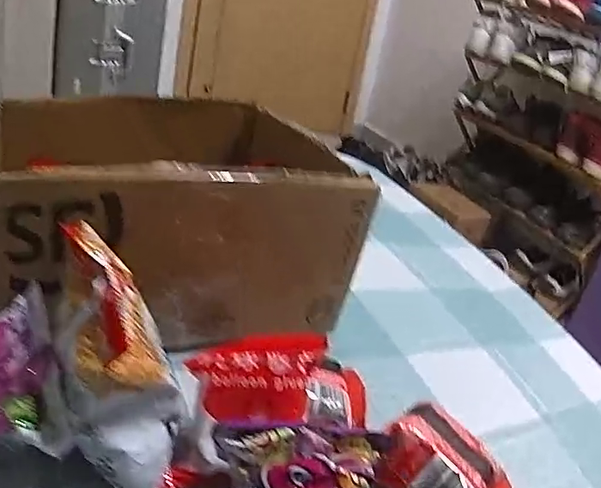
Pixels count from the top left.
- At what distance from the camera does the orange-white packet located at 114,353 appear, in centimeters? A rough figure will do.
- 19 cm.
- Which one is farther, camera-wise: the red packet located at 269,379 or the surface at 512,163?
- The surface at 512,163.
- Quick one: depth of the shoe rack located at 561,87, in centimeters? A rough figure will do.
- 190 cm.
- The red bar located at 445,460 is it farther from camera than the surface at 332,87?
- No.
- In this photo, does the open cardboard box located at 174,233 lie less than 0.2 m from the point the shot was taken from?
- No.
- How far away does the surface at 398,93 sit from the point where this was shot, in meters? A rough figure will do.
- 3.19 m.
